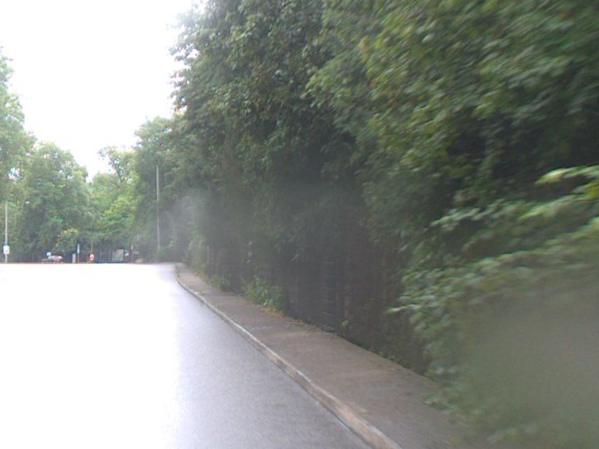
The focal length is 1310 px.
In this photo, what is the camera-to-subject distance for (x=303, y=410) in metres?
12.7

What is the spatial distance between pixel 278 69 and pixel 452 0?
1133 cm

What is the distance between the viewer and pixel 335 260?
70.5 ft

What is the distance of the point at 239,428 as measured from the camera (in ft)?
38.4

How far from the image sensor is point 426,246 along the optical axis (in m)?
12.4

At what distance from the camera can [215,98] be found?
26.8 meters

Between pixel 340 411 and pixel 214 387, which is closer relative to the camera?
pixel 340 411

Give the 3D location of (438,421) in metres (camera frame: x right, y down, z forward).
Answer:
(1.13, 1.53, 10.80)

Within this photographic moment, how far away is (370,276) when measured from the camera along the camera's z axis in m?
18.3

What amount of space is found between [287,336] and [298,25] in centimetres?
479

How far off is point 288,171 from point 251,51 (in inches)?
136

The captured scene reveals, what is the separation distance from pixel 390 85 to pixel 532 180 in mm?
1595

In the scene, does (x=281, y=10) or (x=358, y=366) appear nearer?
(x=358, y=366)

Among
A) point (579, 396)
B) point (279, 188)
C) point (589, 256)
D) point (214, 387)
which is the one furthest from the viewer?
point (279, 188)

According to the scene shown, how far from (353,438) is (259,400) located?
2655 mm

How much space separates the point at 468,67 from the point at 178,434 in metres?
3.77

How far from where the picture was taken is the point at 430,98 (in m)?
9.94

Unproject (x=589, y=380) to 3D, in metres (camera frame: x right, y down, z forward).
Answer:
(1.93, 1.00, 8.98)

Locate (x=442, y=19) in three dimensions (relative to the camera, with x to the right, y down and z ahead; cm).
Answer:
(96, -132, 903)

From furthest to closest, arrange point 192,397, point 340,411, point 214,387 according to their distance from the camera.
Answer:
1. point 214,387
2. point 192,397
3. point 340,411

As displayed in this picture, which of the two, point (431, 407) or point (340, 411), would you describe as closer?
point (431, 407)

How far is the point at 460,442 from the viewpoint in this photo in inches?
352

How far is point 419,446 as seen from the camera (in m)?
9.61
